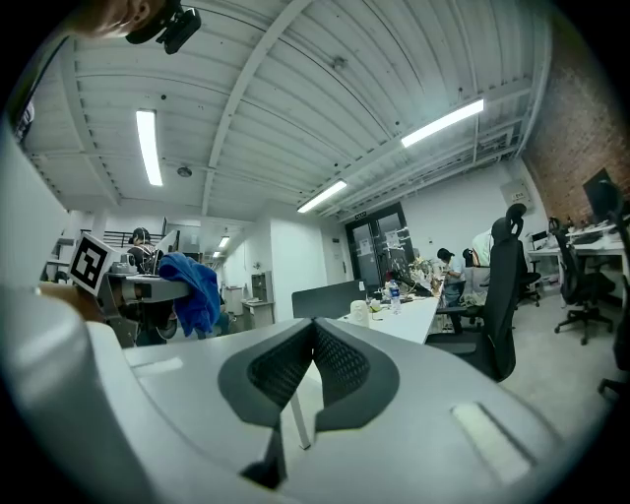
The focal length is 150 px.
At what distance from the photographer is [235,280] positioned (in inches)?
186.95

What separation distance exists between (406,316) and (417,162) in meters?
2.684

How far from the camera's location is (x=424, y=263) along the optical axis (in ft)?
6.425

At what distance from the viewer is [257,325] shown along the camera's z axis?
2.421 m

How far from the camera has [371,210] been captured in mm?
4172

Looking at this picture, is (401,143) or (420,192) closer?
(401,143)

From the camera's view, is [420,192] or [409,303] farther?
[420,192]

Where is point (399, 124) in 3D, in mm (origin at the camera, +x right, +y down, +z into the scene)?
(1190, -1716, 1600)

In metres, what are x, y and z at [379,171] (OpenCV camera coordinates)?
(1.288, -1.478, 2.678)

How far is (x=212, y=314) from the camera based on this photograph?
21.3 cm

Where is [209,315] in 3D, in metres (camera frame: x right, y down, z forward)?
(-0.174, 0.115, 0.202)

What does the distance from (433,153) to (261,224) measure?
381.7cm

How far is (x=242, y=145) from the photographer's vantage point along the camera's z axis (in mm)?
1730

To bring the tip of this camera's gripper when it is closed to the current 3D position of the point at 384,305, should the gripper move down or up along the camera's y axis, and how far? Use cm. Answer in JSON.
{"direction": "down", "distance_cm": 45.9}

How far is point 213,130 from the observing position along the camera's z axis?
4.545 feet

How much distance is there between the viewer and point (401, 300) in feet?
3.736

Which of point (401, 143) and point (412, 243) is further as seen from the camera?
point (412, 243)

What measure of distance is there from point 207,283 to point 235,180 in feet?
9.104

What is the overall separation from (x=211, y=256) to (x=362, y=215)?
5.704 m

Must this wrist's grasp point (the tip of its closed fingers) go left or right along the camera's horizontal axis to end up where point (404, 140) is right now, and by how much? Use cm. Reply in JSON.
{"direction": "right", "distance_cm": 110.9}

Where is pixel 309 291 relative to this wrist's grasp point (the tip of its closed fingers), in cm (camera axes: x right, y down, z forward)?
(-2.7, 22.8, 77.0)

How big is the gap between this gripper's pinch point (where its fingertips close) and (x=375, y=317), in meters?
0.995

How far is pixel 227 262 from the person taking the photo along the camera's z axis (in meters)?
5.253

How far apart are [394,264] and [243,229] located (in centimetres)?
428.6

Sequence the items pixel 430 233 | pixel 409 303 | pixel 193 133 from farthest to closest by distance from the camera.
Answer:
pixel 430 233 > pixel 193 133 > pixel 409 303

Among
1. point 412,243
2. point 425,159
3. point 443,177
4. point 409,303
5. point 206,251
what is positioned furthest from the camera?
point 206,251

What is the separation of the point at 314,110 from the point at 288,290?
116.47 inches
